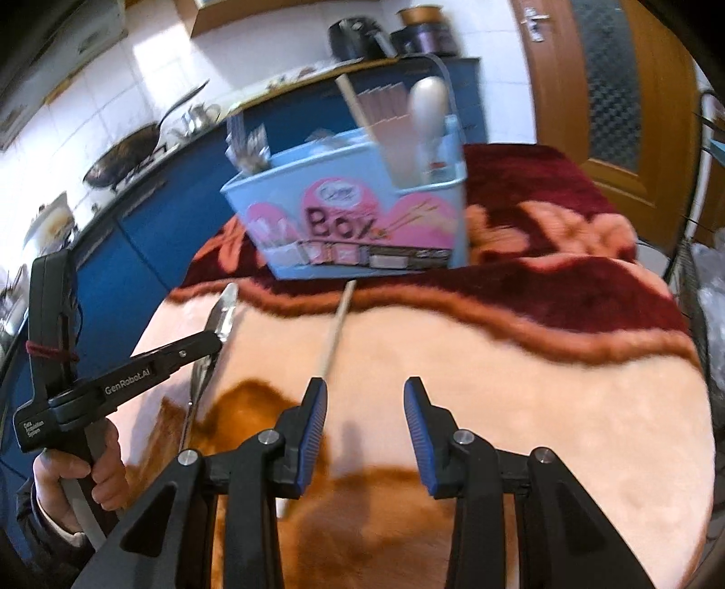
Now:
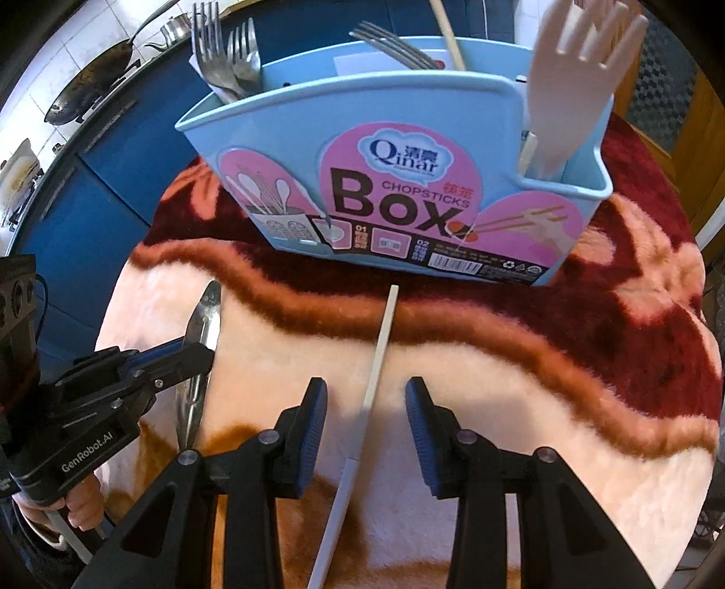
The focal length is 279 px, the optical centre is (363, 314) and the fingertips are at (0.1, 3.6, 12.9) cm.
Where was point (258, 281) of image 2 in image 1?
[266, 295]
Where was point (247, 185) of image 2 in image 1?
[262, 227]
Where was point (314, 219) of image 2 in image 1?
[302, 243]
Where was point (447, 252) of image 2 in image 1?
[380, 252]
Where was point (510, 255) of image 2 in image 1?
[420, 245]
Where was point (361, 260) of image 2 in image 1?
[333, 273]
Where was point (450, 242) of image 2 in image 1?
[378, 243]
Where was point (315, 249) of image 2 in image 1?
[304, 272]
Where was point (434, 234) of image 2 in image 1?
[367, 239]
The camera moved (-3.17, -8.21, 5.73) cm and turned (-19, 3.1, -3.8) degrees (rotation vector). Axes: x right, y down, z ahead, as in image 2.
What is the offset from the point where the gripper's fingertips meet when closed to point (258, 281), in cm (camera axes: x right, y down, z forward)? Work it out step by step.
In image 1: (266, 295)
Lens distortion: small
Without the rotation = (266, 295) rotated by (19, -3.1, 3.8) degrees = (244, 187)
Disparity in y = 187 - 281 = -94 px
Pixels from centre = 187 - 314 = -127 px
Depth = (focal length · move down - pixels from centre · move ahead) / disparity = (279 · (-8.21) - (-127) · 5.73) / (-94) = (-2290.59 - (-727.71)) / (-94) = -1562.88 / (-94) = 16.6 cm
Right of the camera ≈ -6.6 cm
Down from the camera ≈ -2.1 cm
From the fingertips = (right, down, depth) - fingertips = (-6.6, -2.1, 16.6) - (0.1, 3.6, 12.9) = (-6.7, -5.7, 3.7) cm
Between the fingers? no
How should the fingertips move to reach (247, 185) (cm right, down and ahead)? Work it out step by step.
In image 1: (262, 227)
Lens distortion: significant, but it mostly cancels in the depth
Without the rotation = (262, 227) rotated by (19, -3.1, 3.8) degrees = (234, 96)
Disparity in y = 96 - 185 = -89 px
Pixels from centre = 96 - 314 = -218 px
Depth = (focal length · move down - pixels from centre · move ahead) / disparity = (279 · (-8.21) - (-218) · 5.73) / (-89) = (-2290.59 - (-1249.14)) / (-89) = -1041.45 / (-89) = 11.7 cm
Right of the camera ≈ -5.6 cm
Down from the camera ≈ -6.3 cm
From the fingertips = (right, down, depth) - fingertips = (-5.6, -6.3, 11.7) - (0.1, 3.6, 12.9) = (-5.7, -9.9, -1.2) cm
Between the fingers? no
